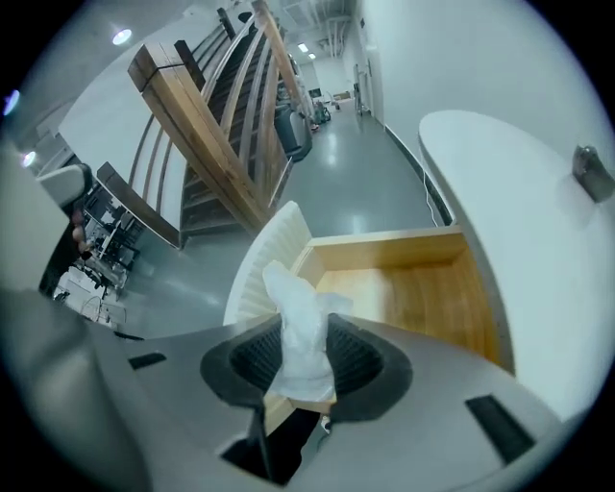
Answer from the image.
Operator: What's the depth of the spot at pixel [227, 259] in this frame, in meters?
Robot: 1.142 meters.
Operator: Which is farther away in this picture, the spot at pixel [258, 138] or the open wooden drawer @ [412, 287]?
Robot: The spot at pixel [258, 138].
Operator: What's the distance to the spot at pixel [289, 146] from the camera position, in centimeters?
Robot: 157.0 centimeters.
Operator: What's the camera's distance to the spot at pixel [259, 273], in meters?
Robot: 0.150 meters.
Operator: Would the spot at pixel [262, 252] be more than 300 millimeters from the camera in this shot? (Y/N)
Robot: N.
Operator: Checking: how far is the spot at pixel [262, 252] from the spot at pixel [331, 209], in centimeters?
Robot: 103.1 centimeters.
